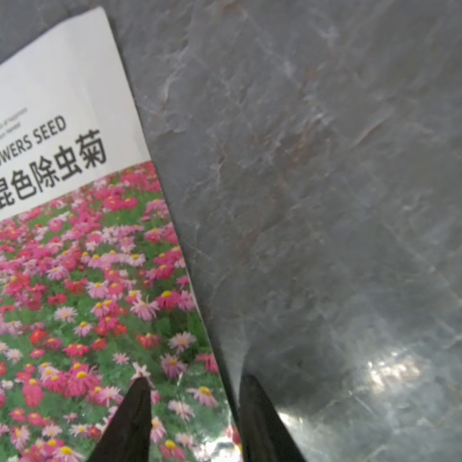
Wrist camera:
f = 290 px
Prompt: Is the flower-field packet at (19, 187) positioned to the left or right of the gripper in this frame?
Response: In this image, the flower-field packet at (19, 187) sits on the gripper's left.

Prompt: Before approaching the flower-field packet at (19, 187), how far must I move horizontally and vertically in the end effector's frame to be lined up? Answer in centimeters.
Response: In the tool frame, pointing the fingers straight at the flower-field packet at (19, 187) calls for a shift of 6.4 centimeters to the left and 5.1 centimeters up.

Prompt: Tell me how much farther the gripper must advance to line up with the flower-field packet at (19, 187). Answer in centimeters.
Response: The approach-axis offset between the TCP and the flower-field packet at (19, 187) is 3.6 centimeters.

